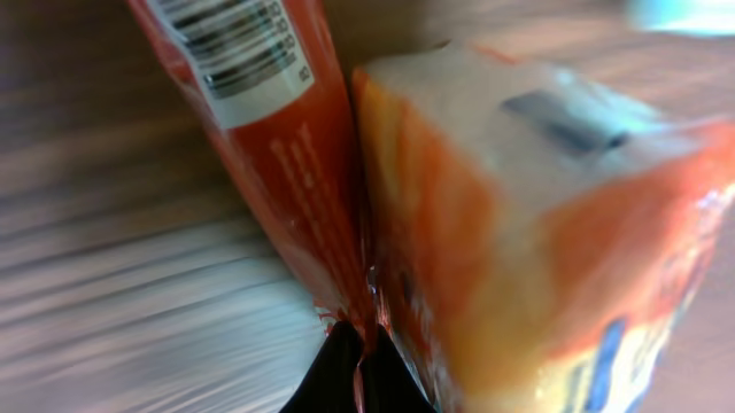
What's the depth to the spot at pixel <175, 363> in centimetres? Roughly is fine.
9 cm
Which is the closer of the two, the spot at pixel <675, 96> or the spot at pixel <691, 382>?
the spot at pixel <675, 96>
From where the camera is, is the spot at pixel <238, 351> the more distant one compared to the spot at pixel <218, 211>? Answer yes or no.
yes
Given 6 cm, is the spot at pixel <624, 20> nearer the camera than that? Answer yes or no.
no
What distance separates the spot at pixel <177, 221> from the camera in centimetres? Roughly is fine.
7 cm
